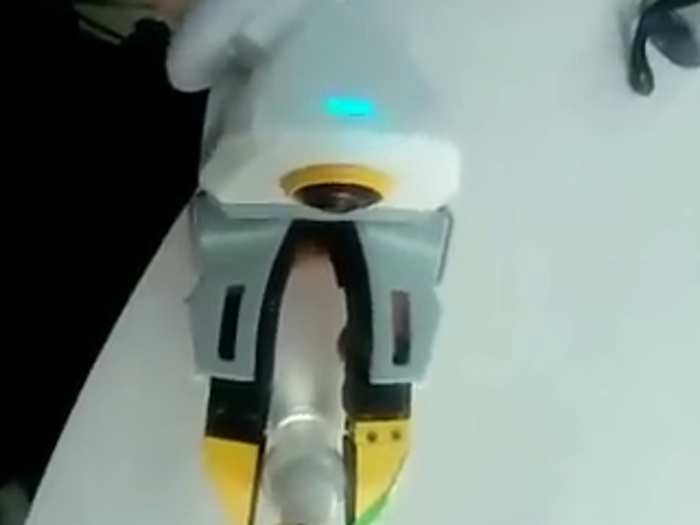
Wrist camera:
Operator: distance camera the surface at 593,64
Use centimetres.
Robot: around 26.8 centimetres
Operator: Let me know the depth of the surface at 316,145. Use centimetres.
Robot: around 10.0 centimetres
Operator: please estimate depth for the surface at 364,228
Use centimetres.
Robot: around 16.6 centimetres
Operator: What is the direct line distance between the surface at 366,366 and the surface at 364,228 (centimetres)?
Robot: around 4.9 centimetres
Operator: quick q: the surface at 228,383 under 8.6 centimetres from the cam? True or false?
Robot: false
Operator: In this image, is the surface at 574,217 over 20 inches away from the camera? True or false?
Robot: false
